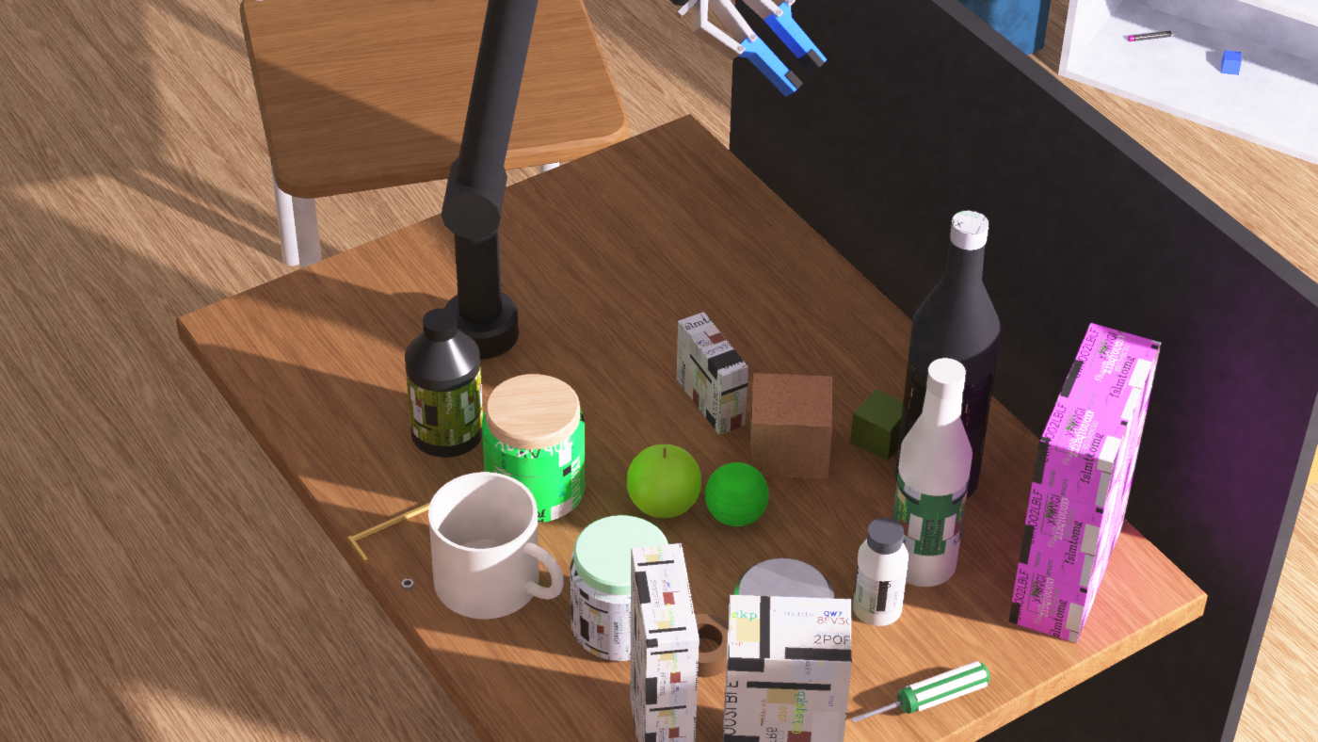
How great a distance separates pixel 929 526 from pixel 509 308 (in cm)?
49.0

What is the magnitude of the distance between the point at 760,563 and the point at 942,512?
16.3cm

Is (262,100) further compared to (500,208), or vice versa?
(262,100)

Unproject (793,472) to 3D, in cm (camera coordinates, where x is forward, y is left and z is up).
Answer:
(220.5, -12.2, -9.2)

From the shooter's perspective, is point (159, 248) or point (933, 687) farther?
point (159, 248)

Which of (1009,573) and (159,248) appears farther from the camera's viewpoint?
(159,248)

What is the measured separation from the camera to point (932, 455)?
2015 mm

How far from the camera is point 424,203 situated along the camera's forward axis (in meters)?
3.598

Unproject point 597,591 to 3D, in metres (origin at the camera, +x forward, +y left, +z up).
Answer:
(1.999, 0.051, -0.181)

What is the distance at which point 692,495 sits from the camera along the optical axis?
2.144 m

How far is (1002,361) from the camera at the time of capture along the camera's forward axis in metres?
2.372

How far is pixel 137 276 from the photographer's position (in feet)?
11.397

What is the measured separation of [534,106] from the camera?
9.908 feet

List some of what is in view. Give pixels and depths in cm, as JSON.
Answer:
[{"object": "bottle", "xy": [934, 478], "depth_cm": 202.4}, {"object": "mug", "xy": [486, 524], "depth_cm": 213.3}]

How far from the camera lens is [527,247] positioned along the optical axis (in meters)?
2.437

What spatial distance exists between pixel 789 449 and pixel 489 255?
1.089ft

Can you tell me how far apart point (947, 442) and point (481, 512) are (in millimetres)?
414

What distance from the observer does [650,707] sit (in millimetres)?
1880
